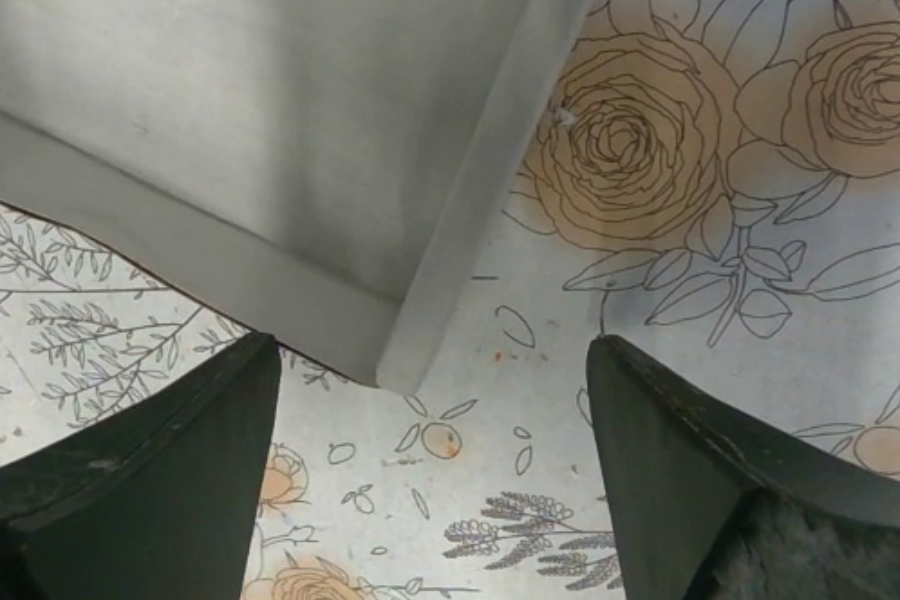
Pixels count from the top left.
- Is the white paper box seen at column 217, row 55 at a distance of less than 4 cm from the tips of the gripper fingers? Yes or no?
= no
